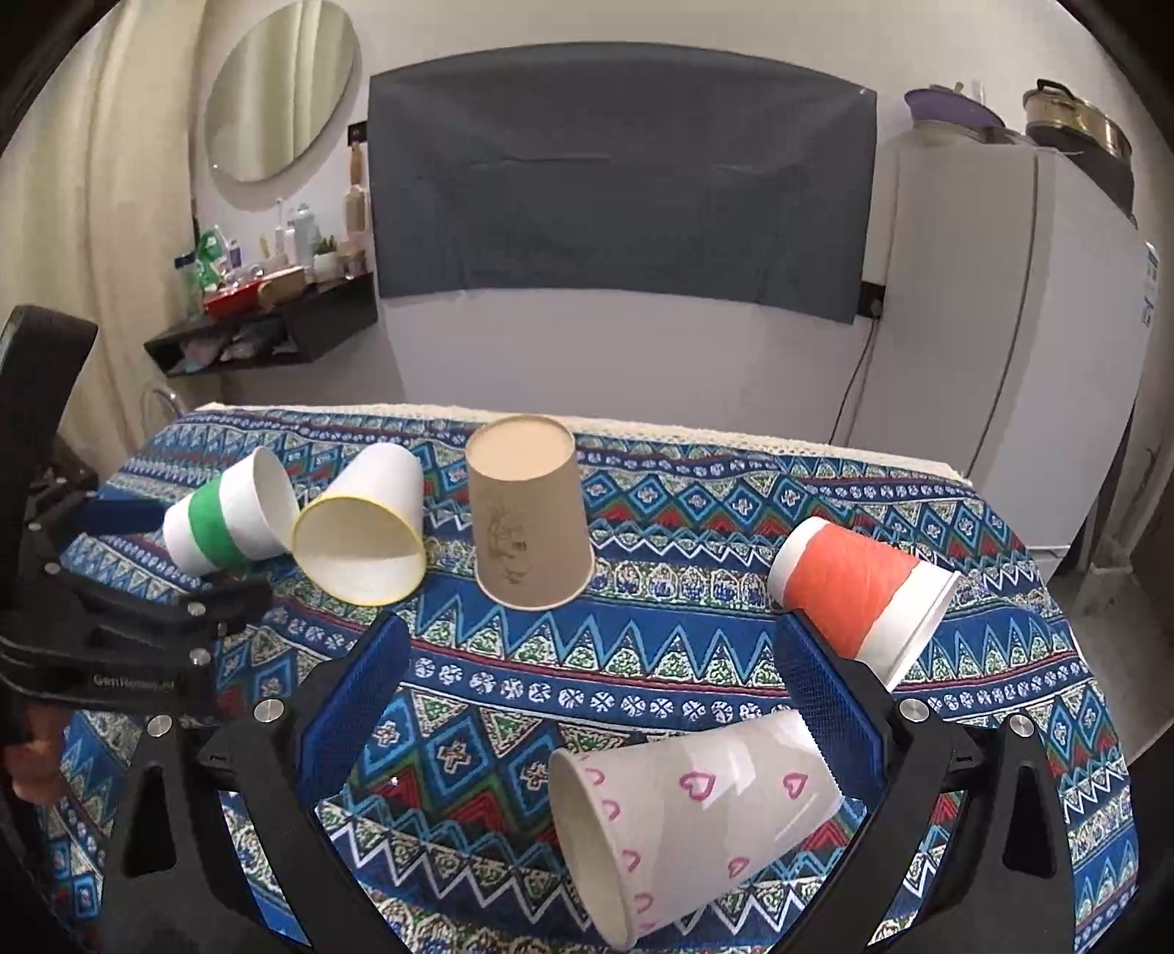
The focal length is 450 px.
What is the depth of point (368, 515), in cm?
21.3
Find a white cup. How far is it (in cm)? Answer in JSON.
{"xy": [360, 538], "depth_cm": 22.3}
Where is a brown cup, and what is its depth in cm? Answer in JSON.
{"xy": [536, 558], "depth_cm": 21.6}
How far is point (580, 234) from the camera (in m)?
0.857
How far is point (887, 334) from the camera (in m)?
0.835
